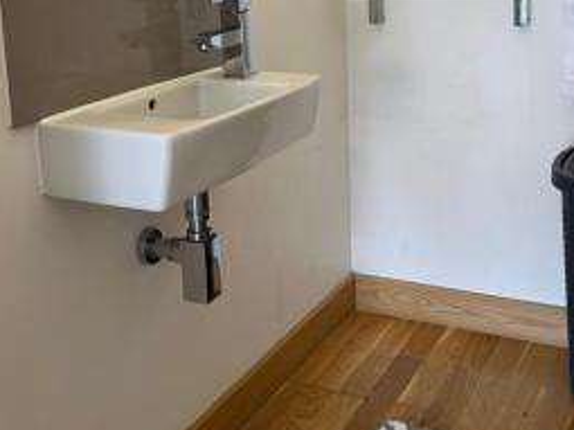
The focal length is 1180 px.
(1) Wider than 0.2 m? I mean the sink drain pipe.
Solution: Nope
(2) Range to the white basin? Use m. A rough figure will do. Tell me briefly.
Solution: Maybe 1.7 m.
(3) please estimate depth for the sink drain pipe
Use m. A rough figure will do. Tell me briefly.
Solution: It's roughly 2.0 m from the lens.
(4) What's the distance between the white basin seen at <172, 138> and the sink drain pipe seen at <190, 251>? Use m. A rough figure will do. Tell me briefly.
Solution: It's about 0.4 m.
